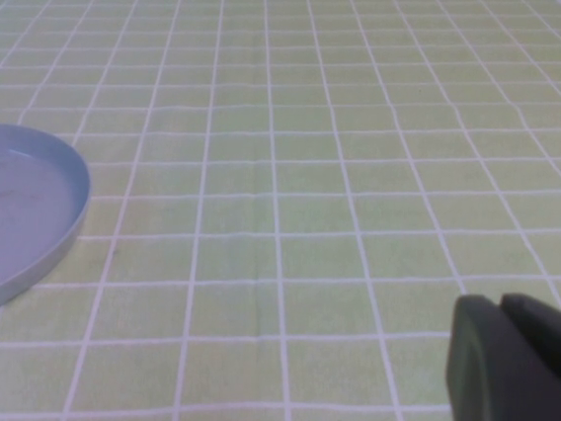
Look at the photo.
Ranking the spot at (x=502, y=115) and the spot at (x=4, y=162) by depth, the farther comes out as the spot at (x=502, y=115).
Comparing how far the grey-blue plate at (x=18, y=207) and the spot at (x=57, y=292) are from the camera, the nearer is the spot at (x=57, y=292).
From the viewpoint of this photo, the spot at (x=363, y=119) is 50 cm away.
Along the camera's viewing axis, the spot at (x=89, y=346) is 30 cm out.
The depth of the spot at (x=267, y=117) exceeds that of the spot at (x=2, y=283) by 18 cm.
